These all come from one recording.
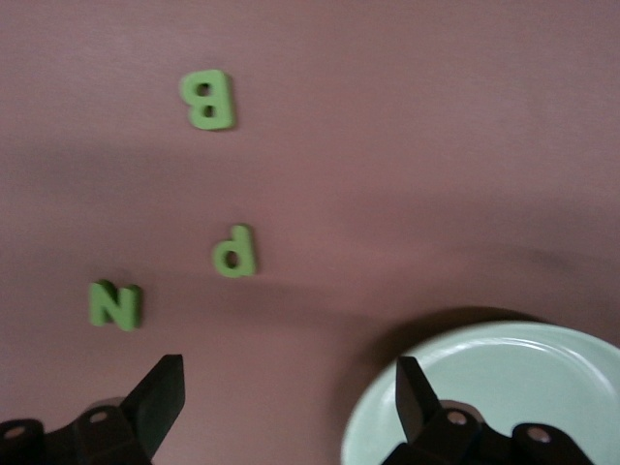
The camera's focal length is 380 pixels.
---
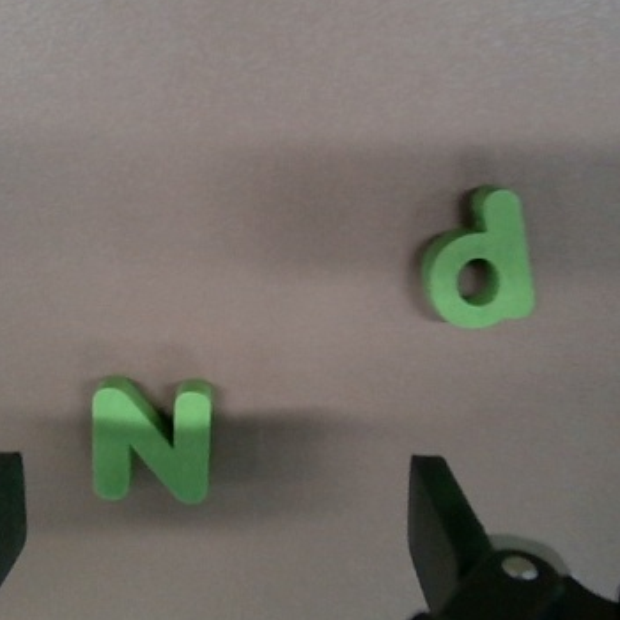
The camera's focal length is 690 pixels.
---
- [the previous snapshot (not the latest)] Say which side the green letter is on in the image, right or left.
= left
